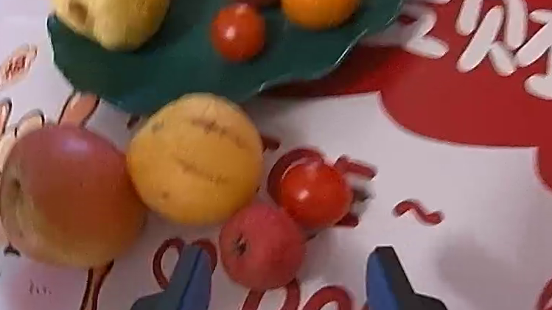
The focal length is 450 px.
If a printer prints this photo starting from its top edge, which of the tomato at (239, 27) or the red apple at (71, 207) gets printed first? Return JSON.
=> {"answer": "the tomato"}
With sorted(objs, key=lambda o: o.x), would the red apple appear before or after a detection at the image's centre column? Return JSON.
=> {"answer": "before"}
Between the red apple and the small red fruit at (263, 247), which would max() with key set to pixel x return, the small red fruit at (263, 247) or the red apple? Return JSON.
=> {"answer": "the small red fruit"}
